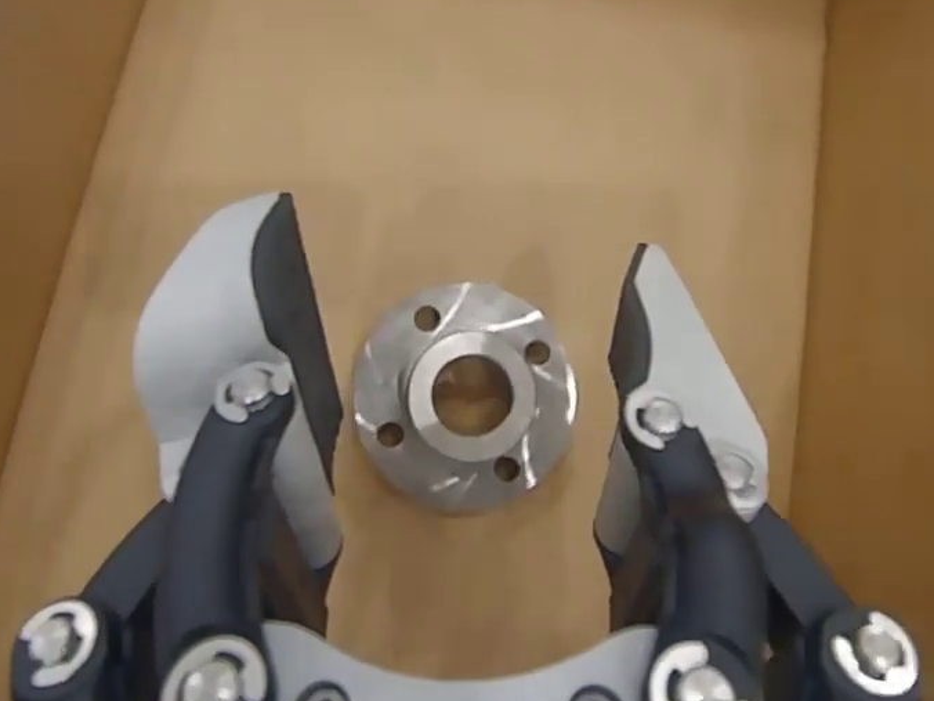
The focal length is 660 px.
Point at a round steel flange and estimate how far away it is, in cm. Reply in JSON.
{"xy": [466, 391], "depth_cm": 17.3}
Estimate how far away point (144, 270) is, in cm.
17.2
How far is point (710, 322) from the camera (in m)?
0.18
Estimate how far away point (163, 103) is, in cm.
18.0
